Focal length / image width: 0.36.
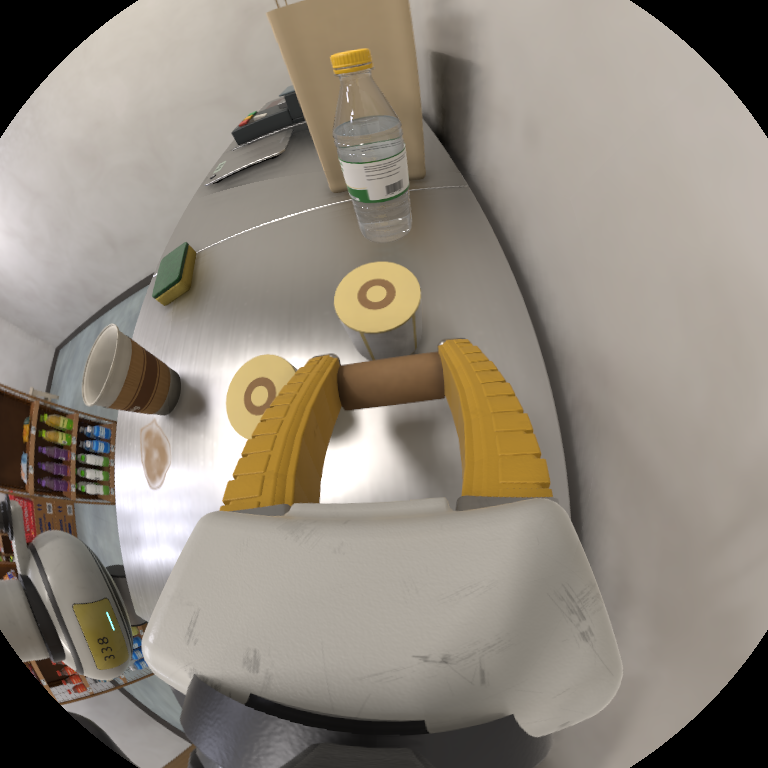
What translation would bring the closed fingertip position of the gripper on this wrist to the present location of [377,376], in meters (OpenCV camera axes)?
(-0.008, 0.005, -0.013)

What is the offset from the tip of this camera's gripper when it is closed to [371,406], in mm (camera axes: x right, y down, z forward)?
(-11, 22, -4)

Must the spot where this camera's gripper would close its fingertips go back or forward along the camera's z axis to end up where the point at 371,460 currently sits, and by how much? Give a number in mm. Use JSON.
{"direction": "forward", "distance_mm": 55}

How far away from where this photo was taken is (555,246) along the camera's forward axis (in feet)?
0.602

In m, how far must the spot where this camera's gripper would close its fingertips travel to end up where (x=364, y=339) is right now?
0.046

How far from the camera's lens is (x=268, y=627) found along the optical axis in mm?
28

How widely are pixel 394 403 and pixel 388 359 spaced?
0.026 m

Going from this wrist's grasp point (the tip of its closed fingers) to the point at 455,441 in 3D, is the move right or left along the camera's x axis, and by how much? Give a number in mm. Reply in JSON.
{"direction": "right", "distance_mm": 55}

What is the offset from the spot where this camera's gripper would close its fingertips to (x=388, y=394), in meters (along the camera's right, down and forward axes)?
(-0.001, 0.015, -0.012)

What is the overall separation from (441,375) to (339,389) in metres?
0.059

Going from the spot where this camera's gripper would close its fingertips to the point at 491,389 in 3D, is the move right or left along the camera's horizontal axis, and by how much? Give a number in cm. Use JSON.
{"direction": "right", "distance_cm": 3.8}

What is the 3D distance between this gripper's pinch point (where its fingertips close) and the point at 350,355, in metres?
0.094

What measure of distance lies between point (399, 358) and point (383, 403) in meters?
0.028

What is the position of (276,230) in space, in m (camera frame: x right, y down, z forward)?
(-0.154, -0.220, 0.331)

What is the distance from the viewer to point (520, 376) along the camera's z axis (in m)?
0.226

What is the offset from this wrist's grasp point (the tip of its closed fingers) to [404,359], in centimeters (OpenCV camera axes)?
(0.8, -0.5, -0.9)

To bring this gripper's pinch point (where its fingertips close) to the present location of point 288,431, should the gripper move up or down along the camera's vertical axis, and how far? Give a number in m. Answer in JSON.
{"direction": "down", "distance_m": 0.027}

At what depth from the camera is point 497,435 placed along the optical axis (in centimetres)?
7.7

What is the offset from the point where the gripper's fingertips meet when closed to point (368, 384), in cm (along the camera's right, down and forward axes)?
(-1.3, 0.9, -1.3)

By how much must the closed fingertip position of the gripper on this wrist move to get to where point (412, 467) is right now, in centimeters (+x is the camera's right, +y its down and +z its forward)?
(1.9, 7.7, 4.9)
